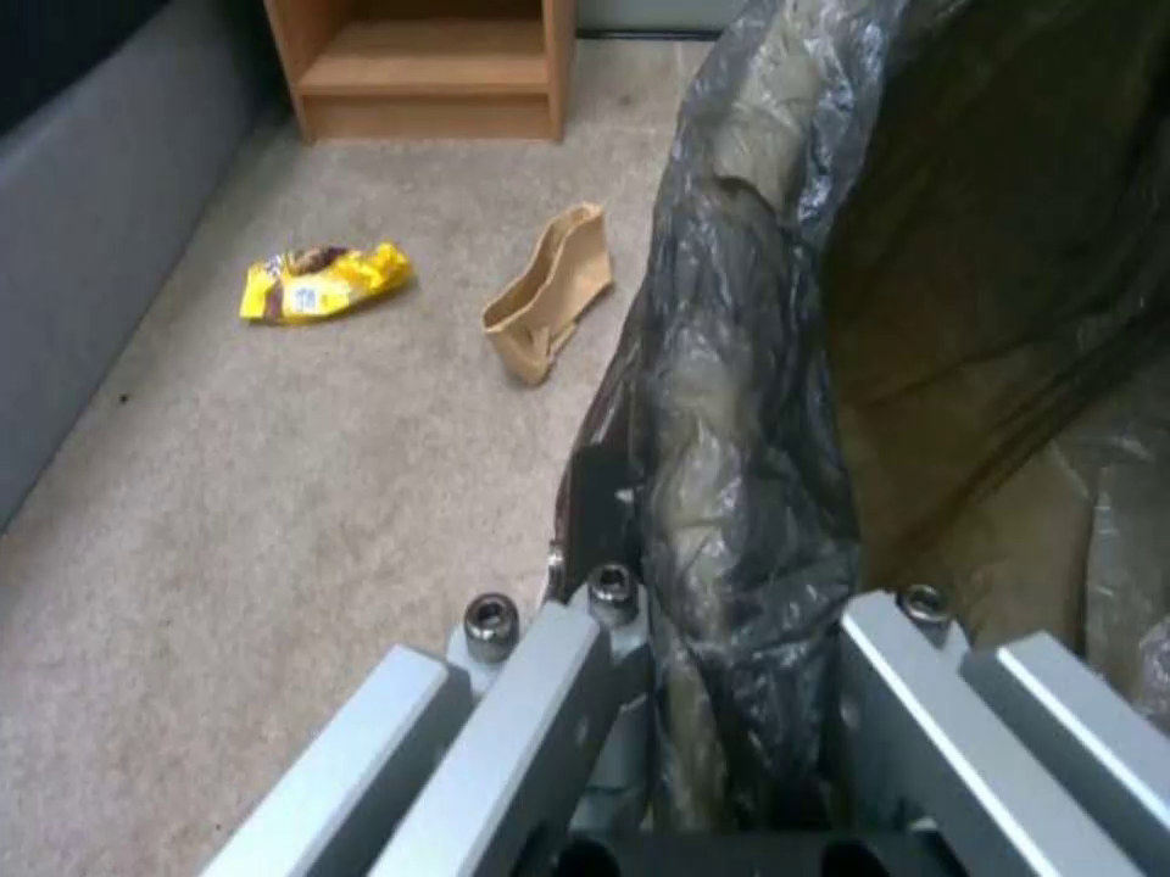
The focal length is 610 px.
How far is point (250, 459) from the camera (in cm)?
56.6
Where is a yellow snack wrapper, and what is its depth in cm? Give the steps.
Location: (323, 279)
Opposite edges: (241, 294), (412, 274)
Apparent size = √((412 − 241)² + (294 − 274)²) = 172 px
Actual size ≈ 18.9 cm
Depth = focal length × actual size ÷ apparent size = 610 × 18.9 ÷ 172 = 67.0 cm
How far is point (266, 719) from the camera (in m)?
0.429
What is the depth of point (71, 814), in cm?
39.8
